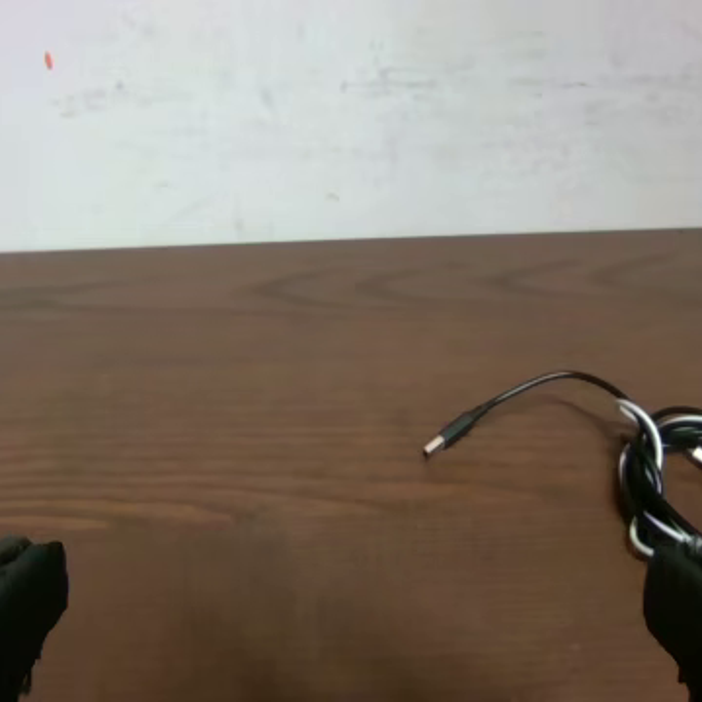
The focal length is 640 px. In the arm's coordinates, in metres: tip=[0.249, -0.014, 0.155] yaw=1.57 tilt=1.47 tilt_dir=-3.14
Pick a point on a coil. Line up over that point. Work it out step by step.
Coil: pixel (648, 468)
Going straight down, the gripper lands: below the image
Error right in the image ≈ 0.146 m
Error up in the image ≈ 0.177 m
Image right, in the arm's axes = (cos(yaw), sin(yaw)) = (cos(1.57), sin(1.57)) = (0.001, 1.000)
Image up, in the arm's axes = (-sin(yaw), cos(yaw)) = (-1.000, 0.001)
Move = error right · image right + error up · image up = 0.146 · (0.001, 1.000) + 0.177 · (-1.000, 0.001) = (-0.177, 0.146) m
Goal = tip + move = (0.249, -0.014) + (-0.177, 0.146) = (0.072, 0.132) m
Distance to move = √((-0.177)² + 0.146²) = 0.229 m
Lined up already (within 0.02 m)? 0.229 ≥ 0.02, so no
